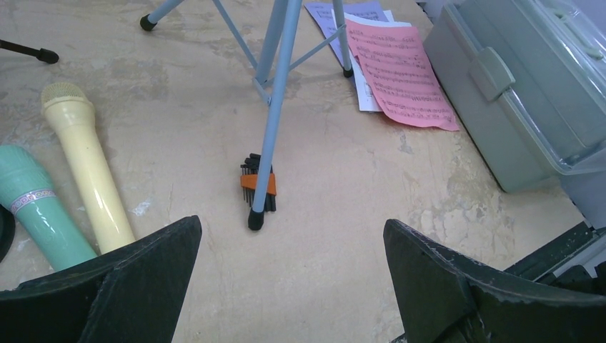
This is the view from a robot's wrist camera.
<question>If the image gets a direction arrow showing which way the mint-green microphone @ column 36, row 207 must move to reach the gripper, does it point left or right?</question>
<answer>right</answer>
<question>To get farther from the mint-green microphone @ column 36, row 207, which way should the gripper slide sideways in the camera's view, right or left?</question>
<answer>right</answer>
